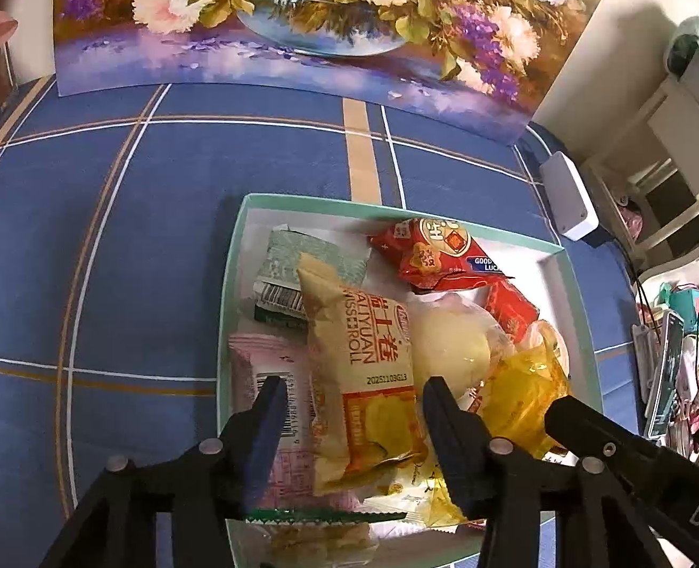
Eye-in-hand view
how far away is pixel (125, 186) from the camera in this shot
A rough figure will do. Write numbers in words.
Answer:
Eight inches
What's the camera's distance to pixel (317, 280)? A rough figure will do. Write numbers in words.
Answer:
Five inches
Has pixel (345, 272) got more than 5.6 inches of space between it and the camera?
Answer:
Yep
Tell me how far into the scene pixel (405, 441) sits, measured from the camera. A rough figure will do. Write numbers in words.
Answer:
Five inches
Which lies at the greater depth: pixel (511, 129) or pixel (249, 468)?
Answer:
Pixel (511, 129)
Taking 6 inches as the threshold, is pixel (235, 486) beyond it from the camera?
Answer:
Nope
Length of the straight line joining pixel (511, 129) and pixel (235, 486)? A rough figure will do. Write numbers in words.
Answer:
Eighteen inches
